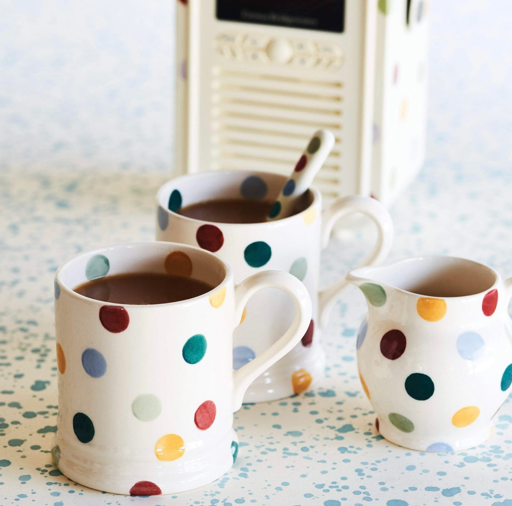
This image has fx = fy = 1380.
Range to the polka dot teaspoon? Reply in plain English.
The camera is separated from the polka dot teaspoon by 73.0 cm.
How far into the scene is the mug base located at 145,468, counting from the camera? Reply in plain English.
From the viewpoint of this photo, the mug base located at 145,468 is 63.0 cm away.
Check if the surface at 296,114 is closer to camera than the polka dot mug located at 154,371. Reply YES or NO.
NO
Calculate the distance from the polka dot mug located at 154,371 to the mug base located at 145,468. Reply in plain English.
distance from the polka dot mug located at 154,371 to the mug base located at 145,468 is roughly 4.9 cm
So how far away from us is the mug rim located at 147,244 in this picture? Reply in plain English.
The z-distance from the camera to the mug rim located at 147,244 is 66.5 cm.
depth from camera for the surface at 109,414
Reply in plain English.
The distance between the camera and the surface at 109,414 comes out to 62.1 cm.
What's the depth of the surface at 198,412 in this frame? Reply in plain English.
Measured from the camera, the surface at 198,412 is 63.0 cm away.
